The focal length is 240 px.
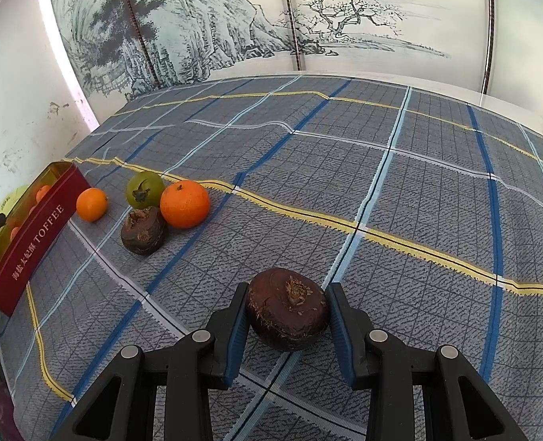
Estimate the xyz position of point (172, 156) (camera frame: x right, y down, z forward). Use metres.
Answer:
(-0.121, -0.077, 0.271)

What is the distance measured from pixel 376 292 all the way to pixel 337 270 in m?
0.026

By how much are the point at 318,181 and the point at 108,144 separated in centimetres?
44.8

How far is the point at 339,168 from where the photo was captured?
195mm

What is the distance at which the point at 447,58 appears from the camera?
36.0 cm

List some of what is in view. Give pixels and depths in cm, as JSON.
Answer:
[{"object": "tangerine", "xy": [185, 204], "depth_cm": 16.5}, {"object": "checked cloth", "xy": [406, 195], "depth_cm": 16.1}, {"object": "green fruit", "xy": [145, 189], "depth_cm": 18.8}, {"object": "dark brown round fruit", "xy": [287, 308], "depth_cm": 9.8}]

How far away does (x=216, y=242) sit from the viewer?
0.166 m

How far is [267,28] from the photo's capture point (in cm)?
49.6

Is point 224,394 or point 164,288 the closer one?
point 224,394

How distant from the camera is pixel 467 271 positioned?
110 mm

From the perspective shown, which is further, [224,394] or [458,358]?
[224,394]

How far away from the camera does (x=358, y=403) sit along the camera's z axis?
0.272 feet

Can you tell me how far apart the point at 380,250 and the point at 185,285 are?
0.124 m

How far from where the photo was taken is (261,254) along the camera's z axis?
0.496 ft

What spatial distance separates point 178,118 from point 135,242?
11.52 inches

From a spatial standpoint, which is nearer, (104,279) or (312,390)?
(312,390)

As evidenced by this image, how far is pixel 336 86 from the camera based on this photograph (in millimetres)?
342

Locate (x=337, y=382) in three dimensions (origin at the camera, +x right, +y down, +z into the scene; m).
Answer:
(0.030, 0.076, 0.093)
